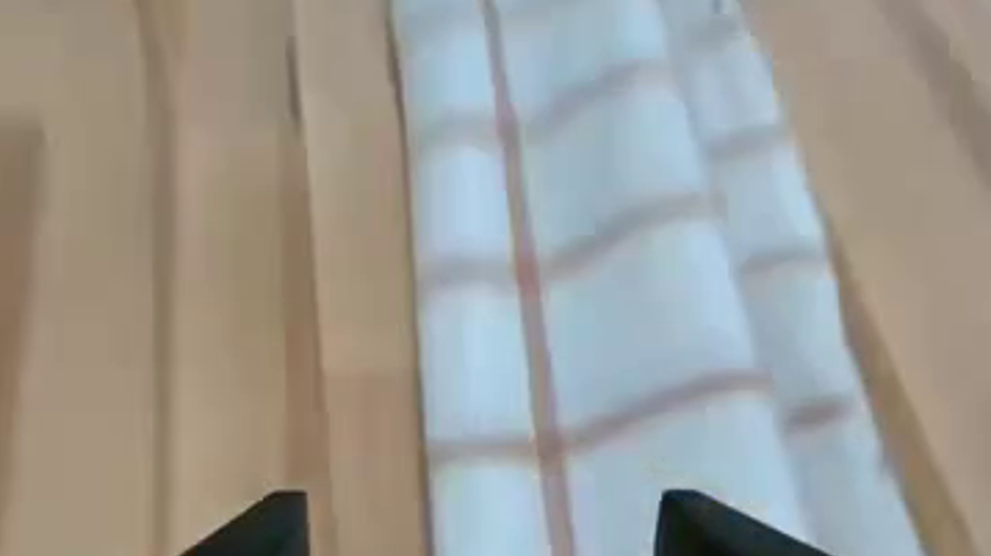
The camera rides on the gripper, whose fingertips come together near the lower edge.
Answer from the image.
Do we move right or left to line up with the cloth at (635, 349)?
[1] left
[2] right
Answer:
[2] right
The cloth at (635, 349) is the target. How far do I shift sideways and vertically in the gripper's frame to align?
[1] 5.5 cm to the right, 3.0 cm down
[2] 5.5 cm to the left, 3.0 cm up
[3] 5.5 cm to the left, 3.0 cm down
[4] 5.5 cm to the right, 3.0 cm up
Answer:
[1] 5.5 cm to the right, 3.0 cm down
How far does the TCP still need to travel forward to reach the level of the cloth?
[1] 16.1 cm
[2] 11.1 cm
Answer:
[1] 16.1 cm
